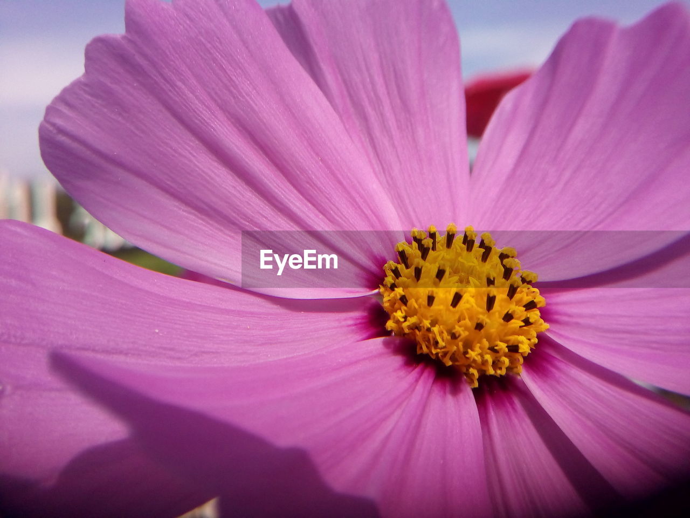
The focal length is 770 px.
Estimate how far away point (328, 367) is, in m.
0.056
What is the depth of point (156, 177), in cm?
5.9
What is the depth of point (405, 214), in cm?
7.1
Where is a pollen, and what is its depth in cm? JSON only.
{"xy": [463, 301], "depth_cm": 6.3}
